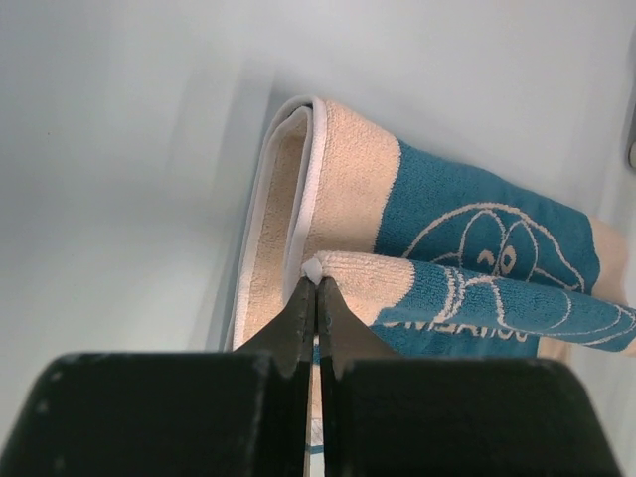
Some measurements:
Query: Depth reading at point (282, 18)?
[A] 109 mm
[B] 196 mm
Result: B
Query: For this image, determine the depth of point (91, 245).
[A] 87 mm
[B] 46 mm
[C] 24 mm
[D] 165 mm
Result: D
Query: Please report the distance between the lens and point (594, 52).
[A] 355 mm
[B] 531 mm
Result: A
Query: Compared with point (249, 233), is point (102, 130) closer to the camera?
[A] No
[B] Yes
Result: B
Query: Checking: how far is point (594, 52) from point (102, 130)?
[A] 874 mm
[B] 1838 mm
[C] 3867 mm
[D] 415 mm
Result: D
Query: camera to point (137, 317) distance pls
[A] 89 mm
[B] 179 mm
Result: B
